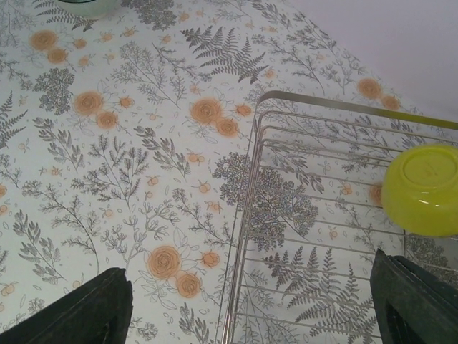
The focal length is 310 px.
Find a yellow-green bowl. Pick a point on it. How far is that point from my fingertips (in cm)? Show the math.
Where the fingertips would meet: pixel (250, 284), depth ~ 9.5 cm
Yellow-green bowl: pixel (437, 191), depth ~ 31.3 cm
Forward = object depth - fingertip depth = 31.3 - 9.5 = 21.8 cm
Right of the fingertips ~ 19.7 cm
Down from the fingertips ~ -1.7 cm
Distance = sqrt(forward**2 + right**2 + down**2) = sqrt(21.8**2 + 19.7**2 + (-1.7)**2) = 29.4 cm
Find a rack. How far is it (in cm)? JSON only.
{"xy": [315, 228], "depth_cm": 40.2}
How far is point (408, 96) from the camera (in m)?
0.487
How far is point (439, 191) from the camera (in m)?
0.312
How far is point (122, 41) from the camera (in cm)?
49.4
